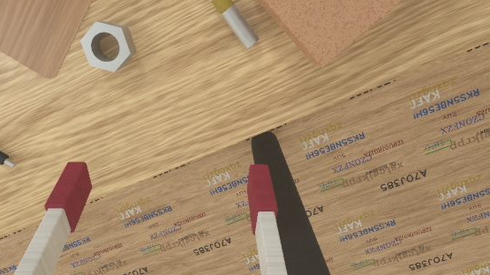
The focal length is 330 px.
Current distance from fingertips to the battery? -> 0.177 m.
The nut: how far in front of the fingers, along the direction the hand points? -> 0.174 m.
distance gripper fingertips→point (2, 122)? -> 0.272 m.
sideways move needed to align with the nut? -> 0.083 m left.
